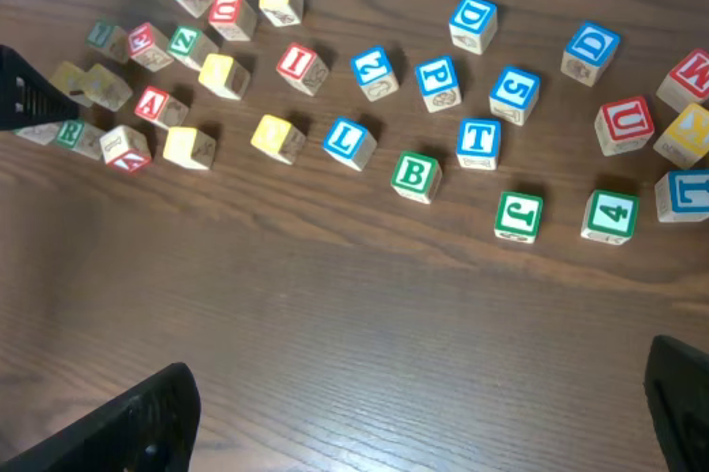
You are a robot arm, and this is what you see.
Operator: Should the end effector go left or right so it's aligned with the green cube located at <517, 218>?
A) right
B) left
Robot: A) right
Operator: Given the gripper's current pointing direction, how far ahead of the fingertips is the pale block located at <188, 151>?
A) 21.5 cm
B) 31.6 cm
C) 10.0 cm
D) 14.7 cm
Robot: B) 31.6 cm
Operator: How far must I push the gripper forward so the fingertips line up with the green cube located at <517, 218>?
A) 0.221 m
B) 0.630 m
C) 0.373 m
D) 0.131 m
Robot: A) 0.221 m
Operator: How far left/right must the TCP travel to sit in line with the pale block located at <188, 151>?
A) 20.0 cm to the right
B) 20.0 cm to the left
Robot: B) 20.0 cm to the left
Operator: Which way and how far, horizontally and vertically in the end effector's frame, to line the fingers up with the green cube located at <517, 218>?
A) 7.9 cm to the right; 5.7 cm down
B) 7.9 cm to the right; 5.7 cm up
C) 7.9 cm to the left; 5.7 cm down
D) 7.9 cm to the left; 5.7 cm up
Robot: A) 7.9 cm to the right; 5.7 cm down
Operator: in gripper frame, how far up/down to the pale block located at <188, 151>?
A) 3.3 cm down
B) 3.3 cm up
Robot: A) 3.3 cm down
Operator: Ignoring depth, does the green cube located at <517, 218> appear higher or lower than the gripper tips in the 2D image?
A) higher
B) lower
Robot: A) higher
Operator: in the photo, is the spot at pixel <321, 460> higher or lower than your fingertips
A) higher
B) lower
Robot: B) lower
